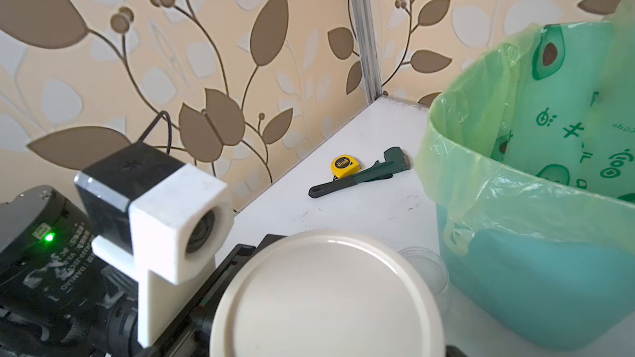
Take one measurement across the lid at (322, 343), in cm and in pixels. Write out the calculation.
Real span ≈ 8.0 cm
Endpoints: (210, 344), (444, 342)
Span in the image = sqrt((444 - 210)^2 + (344 - 342)^2) = 234 px
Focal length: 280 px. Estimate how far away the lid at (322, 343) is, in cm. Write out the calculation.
Depth = focal length * real span / span in the image = 280 * 8.0 / 234 = 9.6 cm
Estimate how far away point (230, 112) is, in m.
0.65
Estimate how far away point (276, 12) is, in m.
0.61
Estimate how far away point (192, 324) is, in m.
0.15
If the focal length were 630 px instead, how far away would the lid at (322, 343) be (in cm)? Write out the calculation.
Depth = focal length * real span / span in the image = 630 * 8.0 / 234 = 21.5 cm
